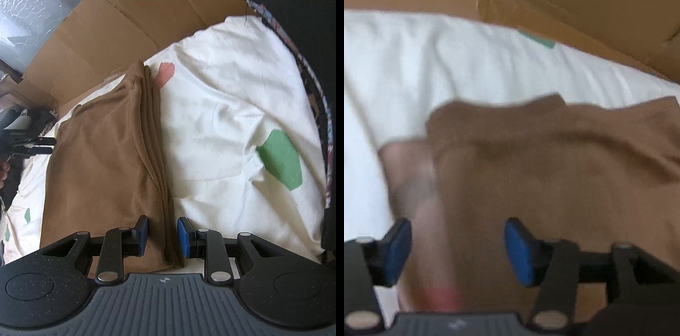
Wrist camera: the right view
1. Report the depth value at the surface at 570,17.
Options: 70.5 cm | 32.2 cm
32.2 cm
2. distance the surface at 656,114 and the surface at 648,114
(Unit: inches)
0.5 in
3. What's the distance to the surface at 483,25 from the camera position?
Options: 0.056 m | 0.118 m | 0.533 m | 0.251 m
0.251 m
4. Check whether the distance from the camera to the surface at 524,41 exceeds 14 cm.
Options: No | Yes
Yes
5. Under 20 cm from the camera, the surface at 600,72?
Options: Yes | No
No
